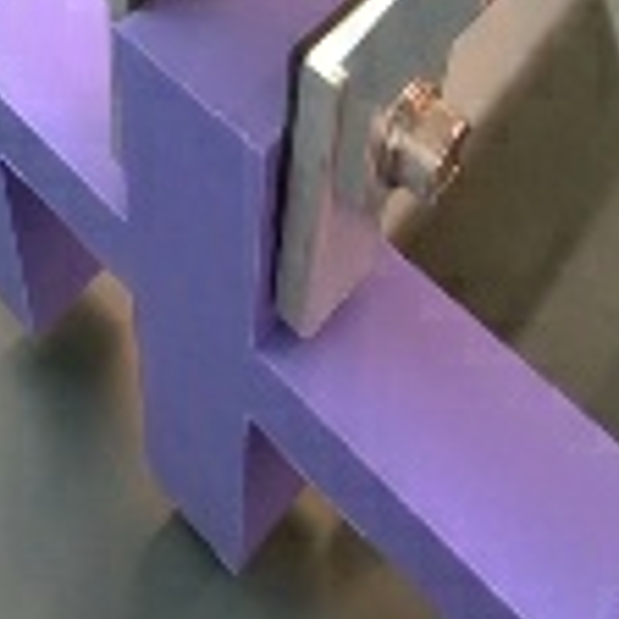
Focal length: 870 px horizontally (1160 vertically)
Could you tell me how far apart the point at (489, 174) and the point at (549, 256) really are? 30 mm
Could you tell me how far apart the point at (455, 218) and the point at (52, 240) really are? 104 mm
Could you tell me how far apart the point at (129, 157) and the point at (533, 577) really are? 87 mm
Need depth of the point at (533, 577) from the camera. 141 mm
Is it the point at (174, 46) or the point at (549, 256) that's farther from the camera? the point at (549, 256)
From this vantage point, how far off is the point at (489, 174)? 231 mm
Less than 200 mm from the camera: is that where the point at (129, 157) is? yes
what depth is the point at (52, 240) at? 227 mm
